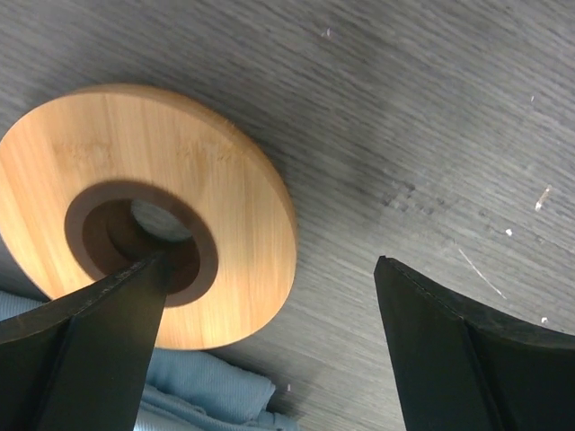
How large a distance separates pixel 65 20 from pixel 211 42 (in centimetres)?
5.1

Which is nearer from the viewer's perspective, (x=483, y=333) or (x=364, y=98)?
(x=483, y=333)

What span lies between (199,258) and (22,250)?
0.238ft

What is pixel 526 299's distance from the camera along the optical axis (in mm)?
174

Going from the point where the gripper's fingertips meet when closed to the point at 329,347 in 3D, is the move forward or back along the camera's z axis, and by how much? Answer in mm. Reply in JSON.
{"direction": "forward", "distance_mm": 57}

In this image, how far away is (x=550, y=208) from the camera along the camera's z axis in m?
0.149

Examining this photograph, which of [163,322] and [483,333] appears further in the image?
[163,322]

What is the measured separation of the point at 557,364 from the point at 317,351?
16.4cm

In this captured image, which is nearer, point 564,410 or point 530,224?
point 564,410

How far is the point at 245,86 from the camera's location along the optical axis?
13.6 centimetres

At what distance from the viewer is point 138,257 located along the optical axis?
168 millimetres

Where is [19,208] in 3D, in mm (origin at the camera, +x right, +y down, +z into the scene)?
(-101, -3, 142)

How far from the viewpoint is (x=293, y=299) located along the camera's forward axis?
190 millimetres

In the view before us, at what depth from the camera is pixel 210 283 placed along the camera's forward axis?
15.4 cm

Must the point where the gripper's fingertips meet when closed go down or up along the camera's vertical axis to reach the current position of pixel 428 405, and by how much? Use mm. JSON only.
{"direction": "down", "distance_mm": 30}

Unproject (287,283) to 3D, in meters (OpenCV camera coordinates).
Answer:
(0.000, 0.026, 0.150)

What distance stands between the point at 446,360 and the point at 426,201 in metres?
0.076

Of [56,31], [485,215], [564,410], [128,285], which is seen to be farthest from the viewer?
[485,215]

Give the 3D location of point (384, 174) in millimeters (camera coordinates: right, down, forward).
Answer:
(37, -15, 149)

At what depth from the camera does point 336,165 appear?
0.487 feet

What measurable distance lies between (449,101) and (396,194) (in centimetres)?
3.9

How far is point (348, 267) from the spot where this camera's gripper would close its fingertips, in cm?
4.3

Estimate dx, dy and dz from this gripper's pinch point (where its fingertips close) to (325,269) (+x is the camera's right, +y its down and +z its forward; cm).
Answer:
(2.4, 0.6, 2.8)

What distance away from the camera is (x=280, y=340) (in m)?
0.208

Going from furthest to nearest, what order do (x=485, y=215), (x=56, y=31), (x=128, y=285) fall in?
(x=485, y=215) > (x=56, y=31) > (x=128, y=285)

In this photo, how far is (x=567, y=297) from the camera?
0.562ft

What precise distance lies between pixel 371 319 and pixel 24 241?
0.516ft
